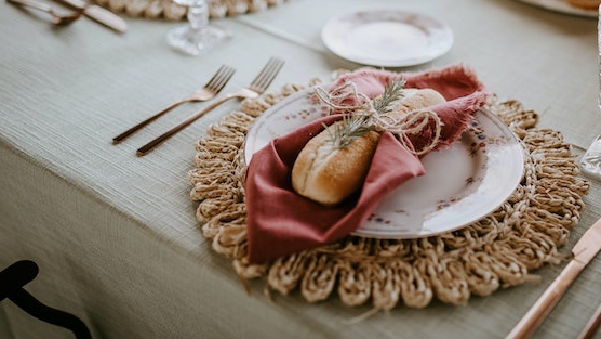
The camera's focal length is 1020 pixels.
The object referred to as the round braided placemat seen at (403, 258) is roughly 32.2 centimeters long.
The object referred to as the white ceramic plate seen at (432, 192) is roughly 25.3 centimeters long.
